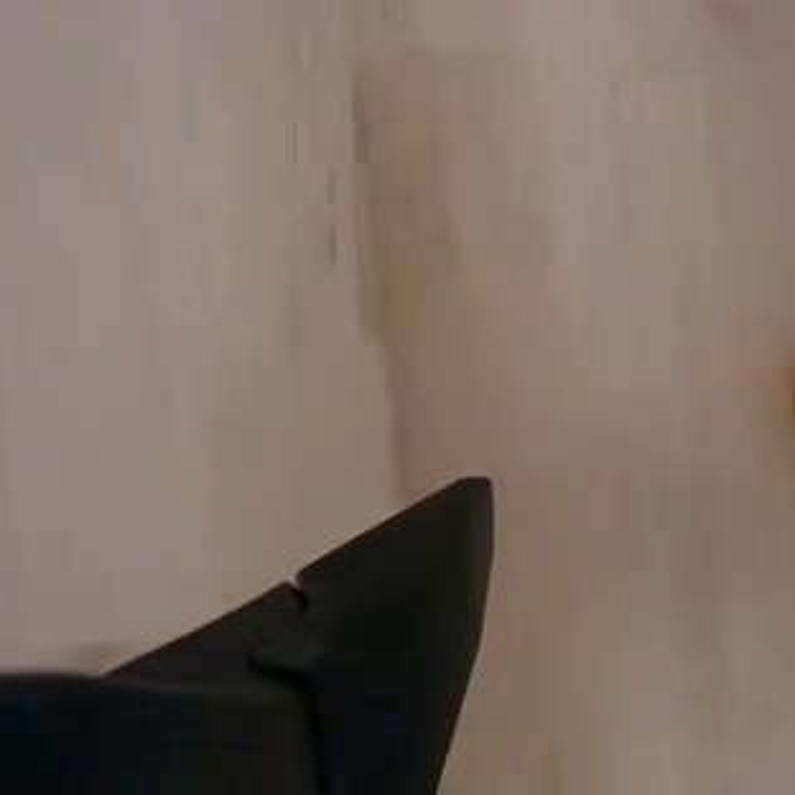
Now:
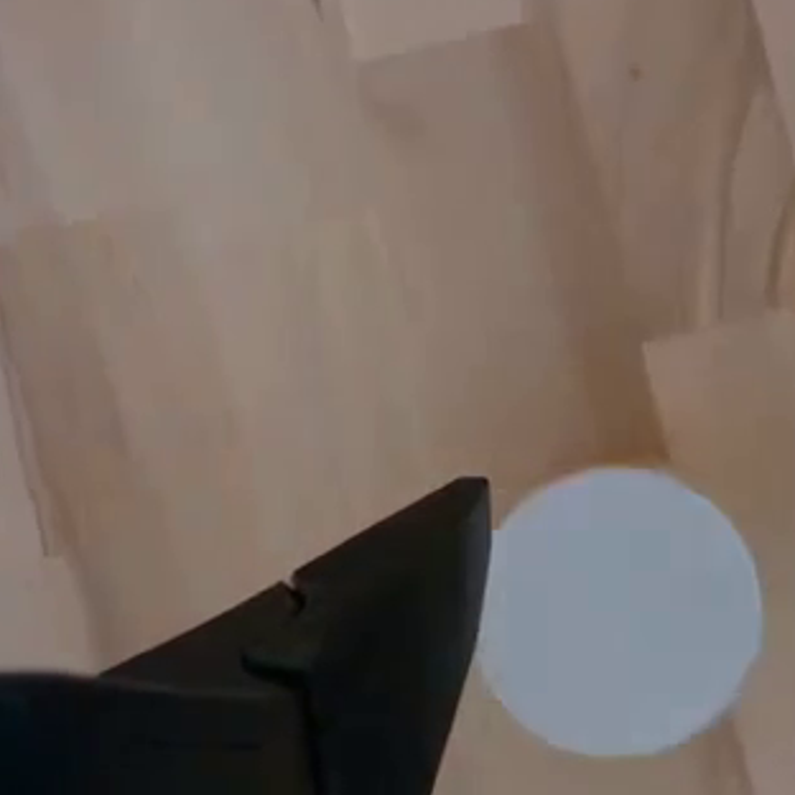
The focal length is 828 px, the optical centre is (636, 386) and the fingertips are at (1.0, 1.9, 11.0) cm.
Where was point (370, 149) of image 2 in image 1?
[700, 35]
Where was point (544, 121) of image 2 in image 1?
out of view
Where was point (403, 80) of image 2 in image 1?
out of view
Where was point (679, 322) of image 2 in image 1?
out of view
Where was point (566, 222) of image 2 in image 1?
out of view
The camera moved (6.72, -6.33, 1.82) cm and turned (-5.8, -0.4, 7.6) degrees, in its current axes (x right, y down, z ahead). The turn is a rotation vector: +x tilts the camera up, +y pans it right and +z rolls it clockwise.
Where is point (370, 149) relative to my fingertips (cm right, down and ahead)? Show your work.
Same point in image 1: (700, 35)
Lens distortion: small
With the camera's turn undone = (700, 35) rotated by (5.8, 0.4, -7.6) degrees = (654, -75)
Parallax in x = 654 - 370 = 284 px
Pixels from centre = 654 - 636 = 18 px
Depth = (focal length * move right - pixels from centre * move ahead) / parallax = (828 * 6.72 - 18 * 1.82) / 284 = (5564.16 - 32.76) / 284 = 5531.4 / 284 = 19.5 cm
Right of the camera = (x - centre x) * depth / focal length = (370 - 636) * 19.5 / 828 = -6.3 cm
Down from the camera = (y - centre y) * depth / focal length = (149 - 386) * 19.5 / 828 = -5.6 cm
From the fingertips = (right, down, depth) - fingertips = (-6.3, -5.6, 19.5) - (1.0, 1.9, 11.0) = (-7.3, -7.5, 8.5) cm
Between the fingers? no
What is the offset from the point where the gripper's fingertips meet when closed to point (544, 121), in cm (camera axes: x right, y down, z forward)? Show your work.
Same point in image 1: out of view, so can't triangulate
Depth ≈ 19.6 cm
Right of the camera = (x - centre x) * depth / focal length = (544 - 636) * 19.6 / 828 = -2.2 cm
Down from the camera = (y - centre y) * depth / focal length = (121 - 386) * 19.6 / 828 = -6.3 cm
From the fingertips = (right, down, depth) - fingertips = (-2.2, -6.3, 19.6) - (1.0, 1.9, 11.0) = (-3.2, -8.2, 8.6) cm
Between the fingers? no
